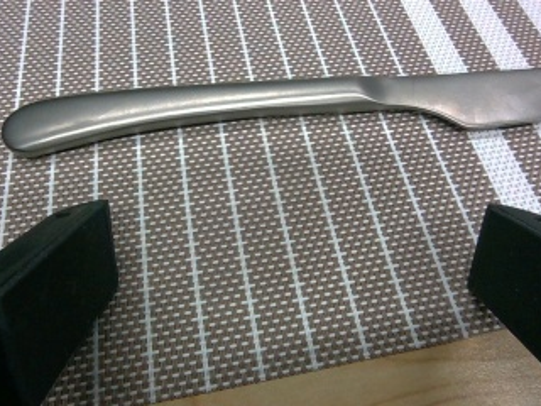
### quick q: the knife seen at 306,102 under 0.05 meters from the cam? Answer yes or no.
no

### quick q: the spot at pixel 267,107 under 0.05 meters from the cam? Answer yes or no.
no

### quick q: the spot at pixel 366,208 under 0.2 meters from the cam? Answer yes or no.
yes

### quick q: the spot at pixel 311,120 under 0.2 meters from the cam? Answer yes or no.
yes

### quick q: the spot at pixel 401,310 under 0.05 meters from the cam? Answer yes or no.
no

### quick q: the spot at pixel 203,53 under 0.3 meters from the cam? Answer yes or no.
yes

